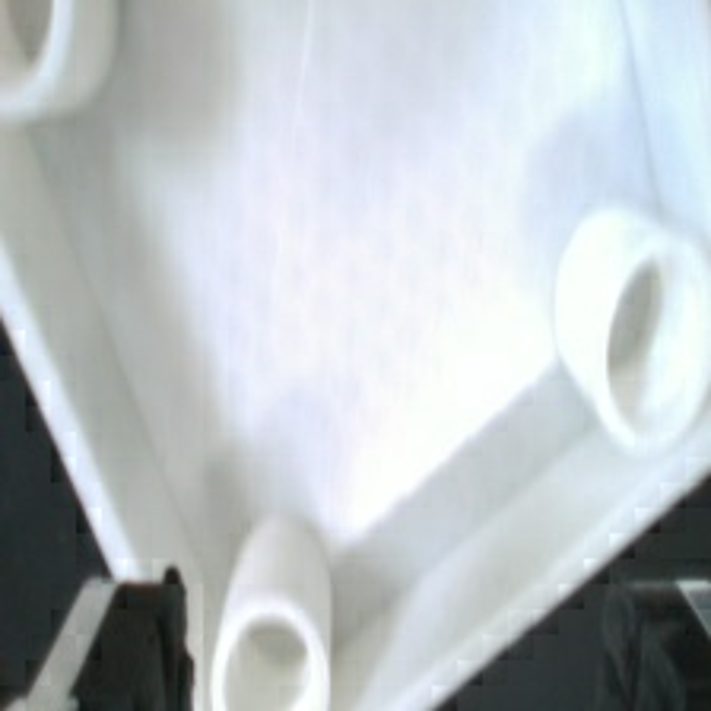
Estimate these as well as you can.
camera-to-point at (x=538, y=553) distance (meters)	0.147
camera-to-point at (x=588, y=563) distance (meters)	0.142
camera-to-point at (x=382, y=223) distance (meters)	0.148
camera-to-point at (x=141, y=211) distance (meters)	0.144
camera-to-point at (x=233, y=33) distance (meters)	0.137
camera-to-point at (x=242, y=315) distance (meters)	0.150
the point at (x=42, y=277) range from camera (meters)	0.127
